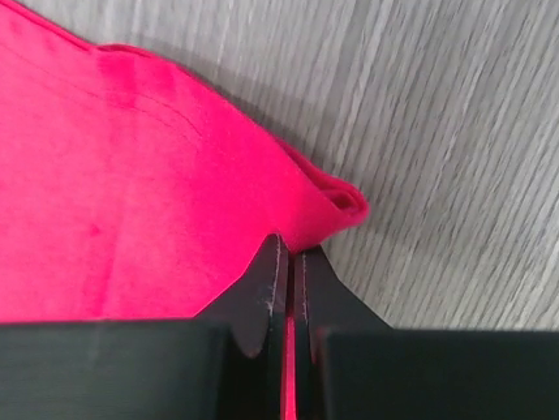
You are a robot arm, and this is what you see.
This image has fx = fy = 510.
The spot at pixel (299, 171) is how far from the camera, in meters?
That's 0.156 m.
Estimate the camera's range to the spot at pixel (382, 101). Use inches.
Somewhere near 5.9 in.
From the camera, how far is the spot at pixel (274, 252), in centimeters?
Close to 13.2 cm.
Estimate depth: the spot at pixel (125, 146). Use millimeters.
194 mm or so.
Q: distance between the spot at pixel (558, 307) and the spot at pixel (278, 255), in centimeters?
8.0 cm or so.
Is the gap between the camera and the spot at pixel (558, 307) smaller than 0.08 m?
nope
